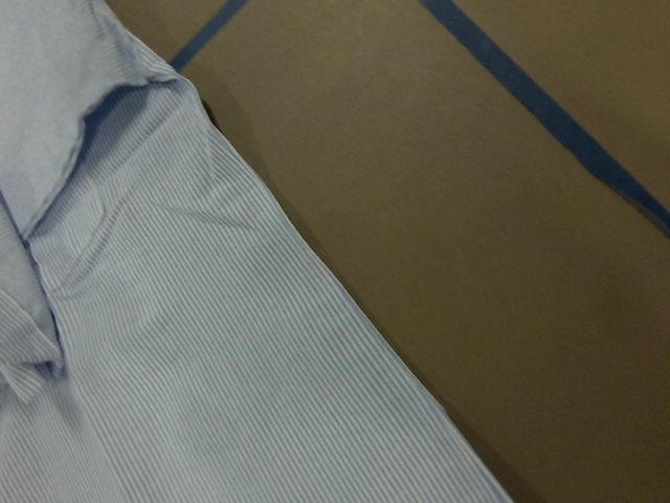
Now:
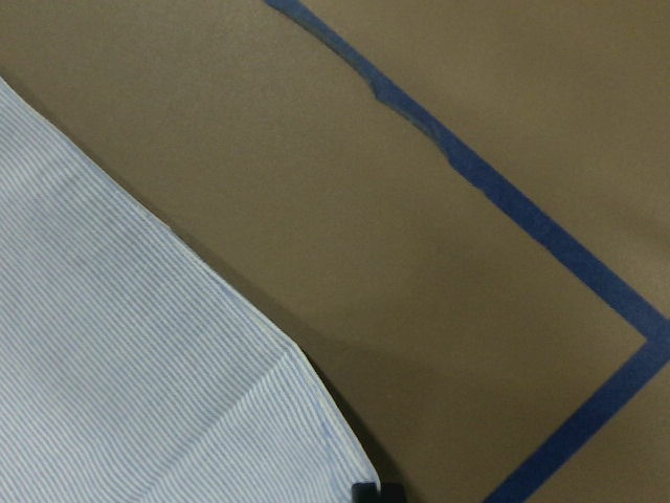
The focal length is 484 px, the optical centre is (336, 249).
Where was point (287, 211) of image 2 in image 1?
[577, 402]
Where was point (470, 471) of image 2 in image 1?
out of view
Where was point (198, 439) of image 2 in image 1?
out of view
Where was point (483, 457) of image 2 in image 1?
out of view
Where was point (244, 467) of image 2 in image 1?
out of view
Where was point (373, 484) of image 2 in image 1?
out of view
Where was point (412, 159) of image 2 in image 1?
out of view
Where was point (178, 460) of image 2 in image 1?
out of view
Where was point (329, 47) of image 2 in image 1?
[651, 225]
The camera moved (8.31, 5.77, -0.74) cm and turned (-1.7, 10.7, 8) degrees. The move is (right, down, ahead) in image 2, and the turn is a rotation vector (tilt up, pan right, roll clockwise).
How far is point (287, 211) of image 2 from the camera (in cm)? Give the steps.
In image 1: (577, 402)
Lens distortion: small
With the camera's turn undone = (577, 402) rotated by (1.7, -10.7, -8) degrees = (488, 350)
Disparity in x = 488 − 287 = 201 px
Pixels from centre = 488 − 336 = 152 px
Depth = (focal length × move right − pixels from centre × move ahead) ÷ disparity = (484 × 8.31 − 152 × (-0.74)) ÷ 201 = (4022.04 − (-112.48)) ÷ 201 = 4134.52 ÷ 201 = 20.6 cm
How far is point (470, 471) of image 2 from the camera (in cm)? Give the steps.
In image 1: out of view, so can't triangulate
Estimated depth ≈ 18.5 cm
